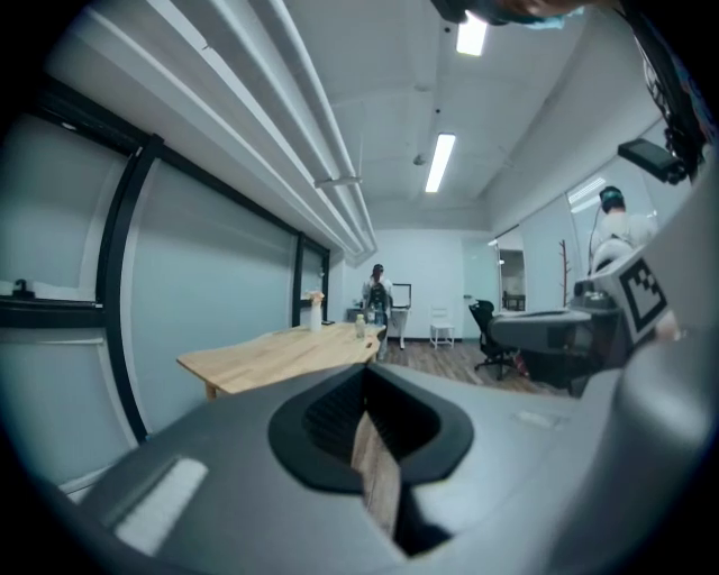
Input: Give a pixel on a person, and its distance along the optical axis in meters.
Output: [375, 294], 2.6 meters
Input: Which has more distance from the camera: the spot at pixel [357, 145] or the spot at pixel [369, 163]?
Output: the spot at pixel [369, 163]
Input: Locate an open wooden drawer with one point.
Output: no open wooden drawer in view
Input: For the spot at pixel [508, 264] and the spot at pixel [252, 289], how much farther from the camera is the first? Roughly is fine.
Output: 1.7 meters
